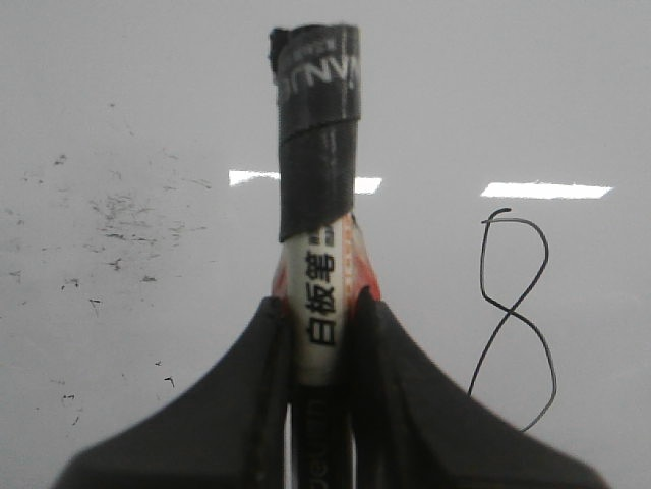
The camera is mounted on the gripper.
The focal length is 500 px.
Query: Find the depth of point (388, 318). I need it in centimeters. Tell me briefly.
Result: The depth of point (388, 318) is 10.9 cm.
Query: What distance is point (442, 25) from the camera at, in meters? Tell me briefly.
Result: In camera coordinates, point (442, 25) has a depth of 0.336 m.
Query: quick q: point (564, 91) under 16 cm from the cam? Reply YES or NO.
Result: NO.
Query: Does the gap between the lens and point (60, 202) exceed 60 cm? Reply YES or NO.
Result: NO.
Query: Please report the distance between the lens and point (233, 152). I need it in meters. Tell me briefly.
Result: The camera sees point (233, 152) at a depth of 0.304 m.
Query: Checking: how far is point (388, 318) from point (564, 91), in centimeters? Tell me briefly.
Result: Point (564, 91) lies at a distance from point (388, 318) of about 31.9 cm.
